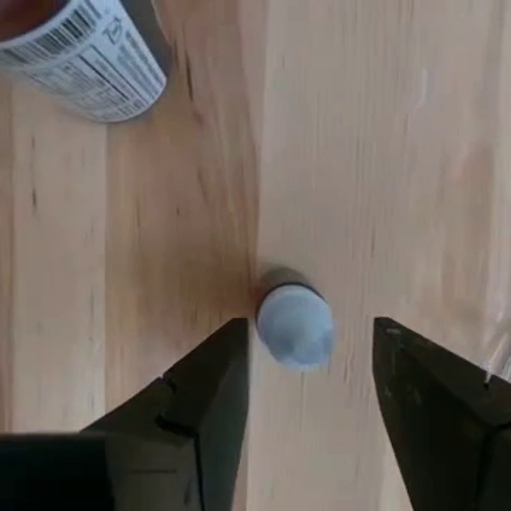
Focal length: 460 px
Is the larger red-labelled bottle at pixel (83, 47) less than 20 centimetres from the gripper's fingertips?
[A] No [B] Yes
[B]
